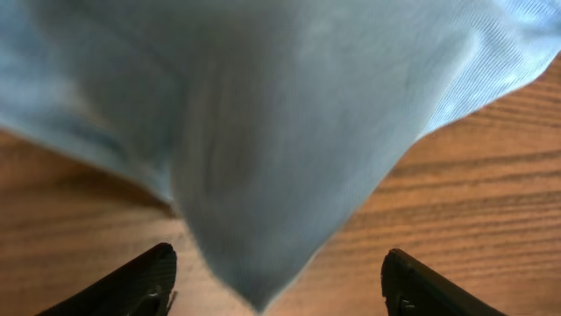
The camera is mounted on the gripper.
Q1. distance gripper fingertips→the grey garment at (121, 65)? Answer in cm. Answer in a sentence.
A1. Measured from the fingertips, the grey garment is 7.3 cm away.

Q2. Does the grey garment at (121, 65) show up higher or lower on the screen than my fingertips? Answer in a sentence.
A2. The grey garment at (121, 65) is higher in the image.

